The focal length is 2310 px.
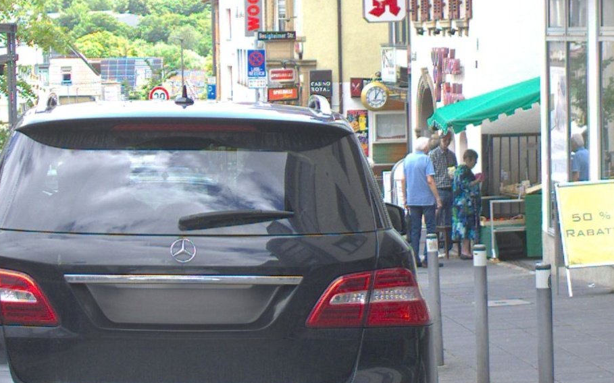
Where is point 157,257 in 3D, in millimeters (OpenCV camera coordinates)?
(-518, 230, 8031)

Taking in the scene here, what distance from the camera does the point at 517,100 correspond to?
1248 inches

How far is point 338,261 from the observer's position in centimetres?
808

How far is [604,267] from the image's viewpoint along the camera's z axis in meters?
23.1

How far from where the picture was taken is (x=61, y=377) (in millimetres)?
7969

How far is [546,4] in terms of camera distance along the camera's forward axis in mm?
34028

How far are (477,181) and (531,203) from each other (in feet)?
5.49

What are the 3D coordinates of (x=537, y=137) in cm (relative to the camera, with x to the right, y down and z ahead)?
(337, -79, 3407)

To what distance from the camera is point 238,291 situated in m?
7.99

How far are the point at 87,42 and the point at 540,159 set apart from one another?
22.9ft

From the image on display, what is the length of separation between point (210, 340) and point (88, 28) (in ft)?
94.3

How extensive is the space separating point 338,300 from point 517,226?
2442cm

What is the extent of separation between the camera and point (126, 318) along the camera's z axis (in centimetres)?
803

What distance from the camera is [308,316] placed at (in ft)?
26.3

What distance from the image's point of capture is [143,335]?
800 cm

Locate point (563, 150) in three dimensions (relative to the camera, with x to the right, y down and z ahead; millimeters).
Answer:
(3088, -496, 28047)

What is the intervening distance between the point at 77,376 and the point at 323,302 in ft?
2.93

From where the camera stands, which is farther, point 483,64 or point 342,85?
point 342,85

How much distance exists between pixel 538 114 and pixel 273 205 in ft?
85.7
